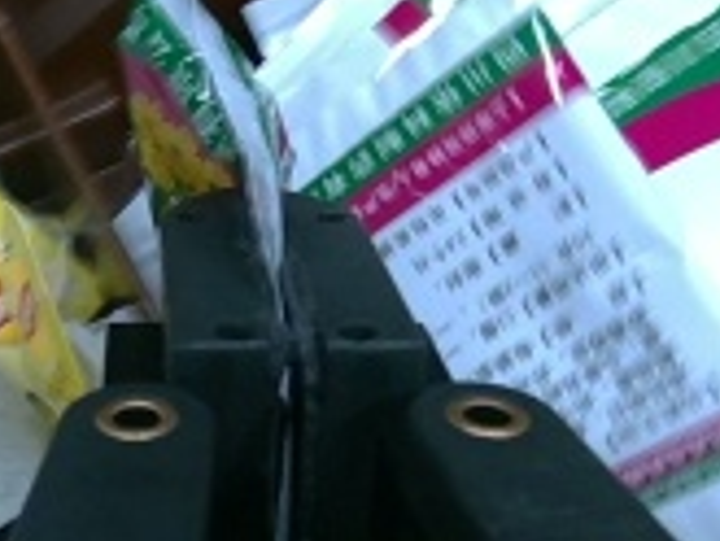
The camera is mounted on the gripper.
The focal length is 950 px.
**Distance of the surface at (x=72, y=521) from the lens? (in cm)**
~6.3 centimetres.

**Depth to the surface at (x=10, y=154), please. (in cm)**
~14.9 centimetres.

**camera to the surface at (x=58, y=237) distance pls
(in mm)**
~124 millimetres.

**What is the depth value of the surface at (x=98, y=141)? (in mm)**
~163 millimetres.

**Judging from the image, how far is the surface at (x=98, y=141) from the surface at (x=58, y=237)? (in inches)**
~1.7 inches.

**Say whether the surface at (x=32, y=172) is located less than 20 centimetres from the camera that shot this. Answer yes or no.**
Yes.

